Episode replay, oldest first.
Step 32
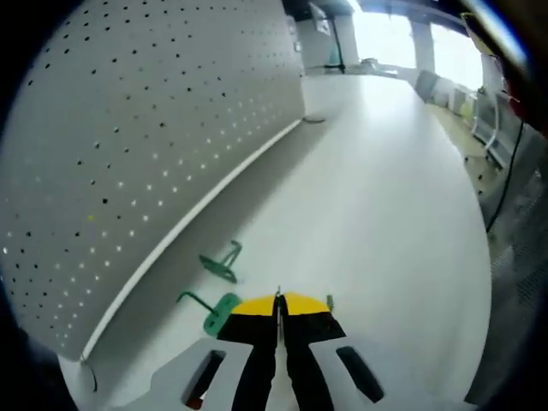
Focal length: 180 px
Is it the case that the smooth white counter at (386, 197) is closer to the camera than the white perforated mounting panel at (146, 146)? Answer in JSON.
{"estimate": false}
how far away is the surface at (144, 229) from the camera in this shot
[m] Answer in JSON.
{"estimate_m": 0.175}
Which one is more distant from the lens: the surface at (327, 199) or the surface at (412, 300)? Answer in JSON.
{"estimate": "surface at (327, 199)"}
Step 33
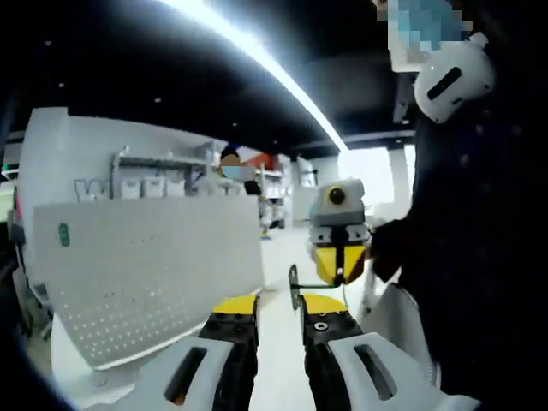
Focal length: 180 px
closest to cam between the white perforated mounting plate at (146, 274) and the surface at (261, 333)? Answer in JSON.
{"estimate": "white perforated mounting plate at (146, 274)"}
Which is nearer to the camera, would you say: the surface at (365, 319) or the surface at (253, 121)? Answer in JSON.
{"estimate": "surface at (365, 319)"}
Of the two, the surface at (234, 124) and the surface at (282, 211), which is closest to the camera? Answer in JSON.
{"estimate": "surface at (234, 124)"}
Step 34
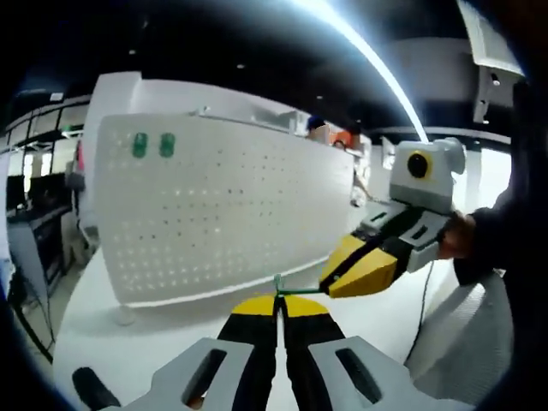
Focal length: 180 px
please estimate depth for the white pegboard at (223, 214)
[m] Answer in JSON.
{"estimate_m": 0.351}
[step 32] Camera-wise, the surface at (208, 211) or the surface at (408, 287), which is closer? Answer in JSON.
{"estimate": "surface at (408, 287)"}
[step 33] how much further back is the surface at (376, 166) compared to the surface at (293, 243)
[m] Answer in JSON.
{"estimate_m": 3.251}
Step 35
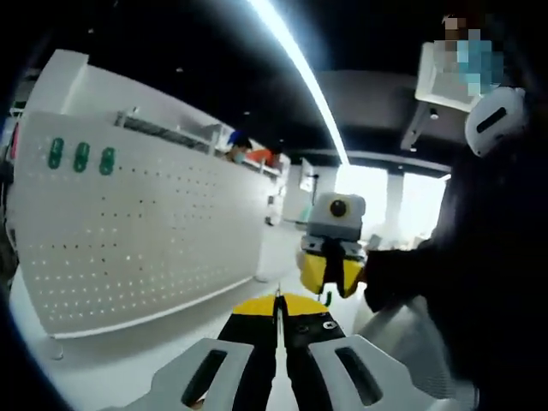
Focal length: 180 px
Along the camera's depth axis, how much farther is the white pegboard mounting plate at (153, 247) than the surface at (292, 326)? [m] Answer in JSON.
{"estimate_m": 0.218}
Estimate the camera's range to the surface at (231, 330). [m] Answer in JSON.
{"estimate_m": 0.065}
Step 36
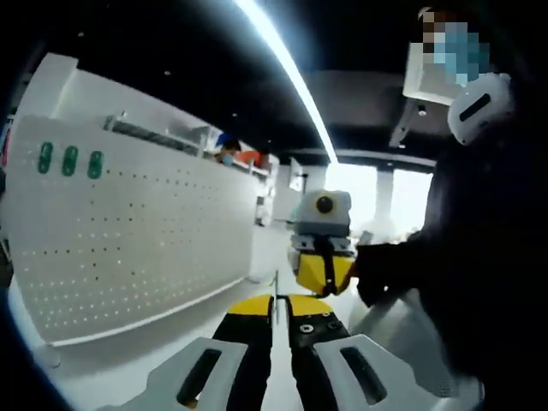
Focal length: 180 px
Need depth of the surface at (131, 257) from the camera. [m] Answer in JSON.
{"estimate_m": 0.246}
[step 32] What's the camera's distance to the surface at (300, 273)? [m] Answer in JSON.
{"estimate_m": 0.151}
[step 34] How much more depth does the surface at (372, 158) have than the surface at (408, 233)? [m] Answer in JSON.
{"estimate_m": 4.510}
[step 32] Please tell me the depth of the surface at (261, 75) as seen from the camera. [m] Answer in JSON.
{"estimate_m": 0.258}
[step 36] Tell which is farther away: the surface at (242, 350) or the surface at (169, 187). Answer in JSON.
{"estimate": "surface at (169, 187)"}
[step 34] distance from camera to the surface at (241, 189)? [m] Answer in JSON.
{"estimate_m": 0.365}
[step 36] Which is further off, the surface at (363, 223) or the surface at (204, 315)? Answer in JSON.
{"estimate": "surface at (363, 223)"}
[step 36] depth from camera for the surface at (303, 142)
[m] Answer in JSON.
{"estimate_m": 4.619}
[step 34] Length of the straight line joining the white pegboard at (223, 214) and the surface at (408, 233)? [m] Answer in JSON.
{"estimate_m": 0.315}
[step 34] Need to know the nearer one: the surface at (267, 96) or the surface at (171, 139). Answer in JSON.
{"estimate": "surface at (171, 139)"}
